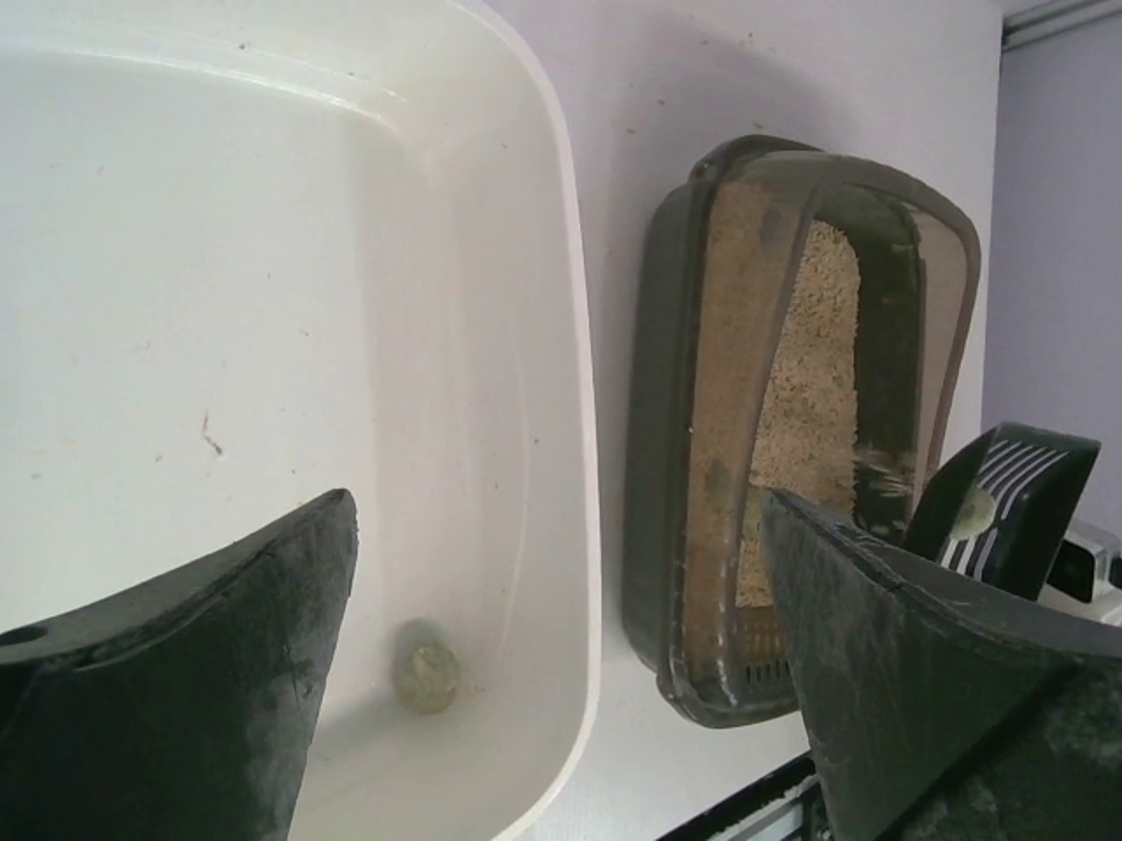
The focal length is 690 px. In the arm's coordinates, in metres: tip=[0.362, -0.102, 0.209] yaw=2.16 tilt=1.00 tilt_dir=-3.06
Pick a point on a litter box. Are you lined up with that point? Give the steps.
Litter box: at (290, 240)
Going straight down, the gripper lands at: (301, 449)
Gap right in the picture: about -0.002 m
Gap up in the picture: about 0.092 m
Picture right, in the arm's axes = (cos(yaw), sin(yaw)) = (cos(2.16), sin(2.16)) = (-0.556, 0.831)
Picture up, in the arm's axes = (-sin(yaw), cos(yaw)) = (-0.831, -0.556)
Move = gap right * picture right + gap up * picture up = -0.002 * (-0.556, 0.831) + 0.092 * (-0.831, -0.556) = (-0.075, -0.053) m
Target = tip + move = (0.362, -0.102) + (-0.075, -0.053) = (0.287, -0.155) m
Distance to move = sqrt((-0.075)^2 + (-0.053)^2) = 0.092 m
Lined up (within 0.02 m)? 0.092 >= 0.02, so no
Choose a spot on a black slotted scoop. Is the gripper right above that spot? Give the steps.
Black slotted scoop: at (994, 508)
Going straight down, the gripper lands at: (301, 449)
Gap right in the picture: about 0.313 m
Gap up in the picture: about -0.042 m
Picture right, in the arm's axes = (cos(yaw), sin(yaw)) = (cos(2.16), sin(2.16)) = (-0.556, 0.831)
Picture up, in the arm's axes = (-sin(yaw), cos(yaw)) = (-0.831, -0.556)
Move = gap right * picture right + gap up * picture up = 0.313 * (-0.556, 0.831) + (-0.042) * (-0.831, -0.556) = (-0.139, 0.283) m
Target = tip + move = (0.362, -0.102) + (-0.139, 0.283) = (0.223, 0.181) m
Distance to move = sqrt((-0.139)^2 + 0.283^2) = 0.315 m
Lined up (within 0.02 m)? 0.315 >= 0.02, so no
